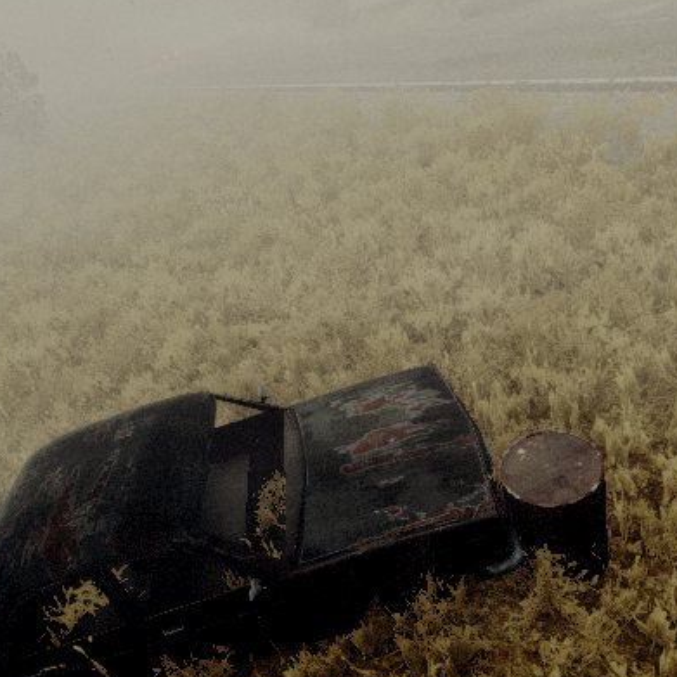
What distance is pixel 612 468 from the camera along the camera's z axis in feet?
12.6

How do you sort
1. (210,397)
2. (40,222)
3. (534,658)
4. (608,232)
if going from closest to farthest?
(534,658) < (210,397) < (608,232) < (40,222)

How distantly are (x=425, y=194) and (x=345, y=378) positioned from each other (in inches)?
157

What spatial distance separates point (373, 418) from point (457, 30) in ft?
68.7

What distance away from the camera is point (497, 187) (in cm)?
788

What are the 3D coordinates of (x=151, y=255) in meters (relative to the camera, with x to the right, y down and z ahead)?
(-3.24, -1.41, 10.45)

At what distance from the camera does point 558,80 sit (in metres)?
11.7

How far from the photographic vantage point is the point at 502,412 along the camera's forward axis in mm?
4343

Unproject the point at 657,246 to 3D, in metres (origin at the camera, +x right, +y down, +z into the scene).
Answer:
(3.39, -0.96, 5.67)

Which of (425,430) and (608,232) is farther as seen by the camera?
(608,232)

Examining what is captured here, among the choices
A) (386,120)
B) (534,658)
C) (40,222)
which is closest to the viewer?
(534,658)

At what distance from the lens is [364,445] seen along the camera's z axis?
355 centimetres

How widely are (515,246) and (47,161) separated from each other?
22978mm

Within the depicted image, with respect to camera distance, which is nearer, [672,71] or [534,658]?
[534,658]

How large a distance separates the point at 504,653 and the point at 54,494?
2.84m

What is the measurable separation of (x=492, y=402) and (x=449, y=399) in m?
0.81

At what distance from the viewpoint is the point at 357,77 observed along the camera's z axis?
760 inches

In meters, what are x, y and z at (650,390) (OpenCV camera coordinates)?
(2.58, 0.43, 4.31)

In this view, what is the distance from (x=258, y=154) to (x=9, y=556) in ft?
40.6

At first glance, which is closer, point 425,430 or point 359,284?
point 425,430

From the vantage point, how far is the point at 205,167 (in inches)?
582

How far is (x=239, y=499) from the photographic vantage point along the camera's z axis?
408 cm

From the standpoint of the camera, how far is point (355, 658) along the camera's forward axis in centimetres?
334
